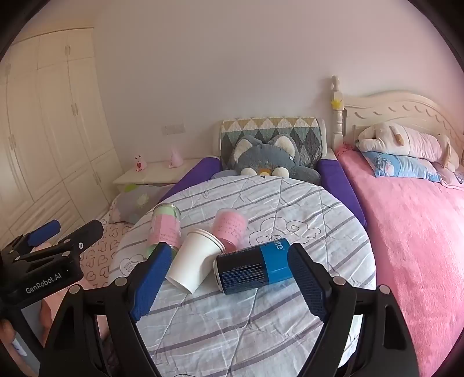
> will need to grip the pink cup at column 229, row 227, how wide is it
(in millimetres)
approximately 58 millimetres
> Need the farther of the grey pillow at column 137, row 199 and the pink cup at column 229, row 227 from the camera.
the grey pillow
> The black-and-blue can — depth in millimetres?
approximately 226 millimetres
